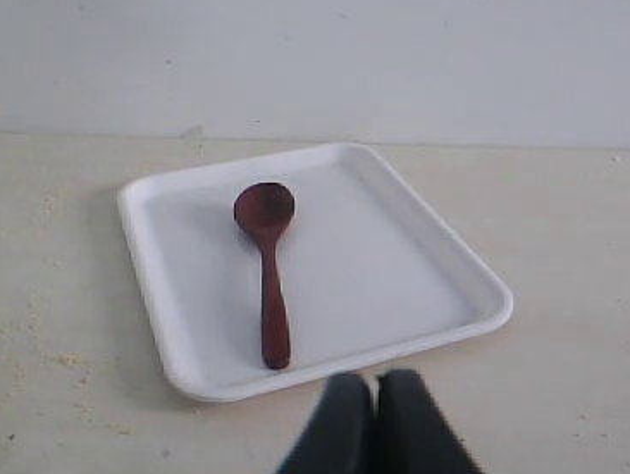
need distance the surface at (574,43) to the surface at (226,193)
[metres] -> 0.284 m
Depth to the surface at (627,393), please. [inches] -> 16.7 in
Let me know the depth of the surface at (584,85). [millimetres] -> 642 mm
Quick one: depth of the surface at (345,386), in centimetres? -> 11.1 cm
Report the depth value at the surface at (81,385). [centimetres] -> 45.3 cm
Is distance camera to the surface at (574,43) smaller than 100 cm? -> Yes
